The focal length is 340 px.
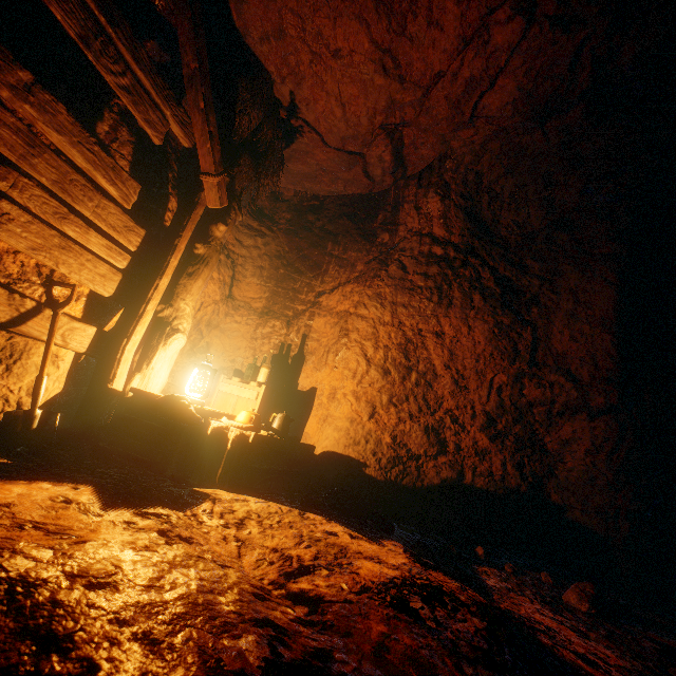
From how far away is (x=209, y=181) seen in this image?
3.51 meters

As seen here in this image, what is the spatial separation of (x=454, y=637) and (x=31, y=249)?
132 inches

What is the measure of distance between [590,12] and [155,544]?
15.4ft

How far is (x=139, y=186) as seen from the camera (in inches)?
122

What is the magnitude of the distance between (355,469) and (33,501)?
9.76ft

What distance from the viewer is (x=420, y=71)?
3.57 metres

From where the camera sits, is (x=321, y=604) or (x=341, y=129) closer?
(x=321, y=604)

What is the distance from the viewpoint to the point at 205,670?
2.64 ft

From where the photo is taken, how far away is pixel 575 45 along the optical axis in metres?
2.99

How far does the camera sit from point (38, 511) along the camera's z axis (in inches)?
51.0

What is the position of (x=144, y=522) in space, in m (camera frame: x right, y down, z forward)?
(-0.87, 0.83, 1.52)

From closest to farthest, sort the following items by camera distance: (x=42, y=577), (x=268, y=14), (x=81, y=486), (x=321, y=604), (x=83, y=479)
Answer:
(x=42, y=577)
(x=321, y=604)
(x=81, y=486)
(x=83, y=479)
(x=268, y=14)

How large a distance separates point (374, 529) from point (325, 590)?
1543mm

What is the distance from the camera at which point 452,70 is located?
3439 mm

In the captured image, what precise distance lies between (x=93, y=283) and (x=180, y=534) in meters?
2.34

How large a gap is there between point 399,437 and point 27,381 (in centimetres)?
356

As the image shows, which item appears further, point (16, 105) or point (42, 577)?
point (16, 105)

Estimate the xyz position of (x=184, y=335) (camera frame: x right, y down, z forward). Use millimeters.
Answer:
(-1612, -28, 3545)

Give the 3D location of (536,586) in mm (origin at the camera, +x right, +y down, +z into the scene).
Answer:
(1804, 2265, 3078)

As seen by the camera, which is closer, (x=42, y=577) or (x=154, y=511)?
(x=42, y=577)

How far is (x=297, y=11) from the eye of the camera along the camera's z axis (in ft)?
11.1

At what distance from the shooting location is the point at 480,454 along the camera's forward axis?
4.14 metres

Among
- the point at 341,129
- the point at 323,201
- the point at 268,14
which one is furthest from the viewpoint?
the point at 323,201
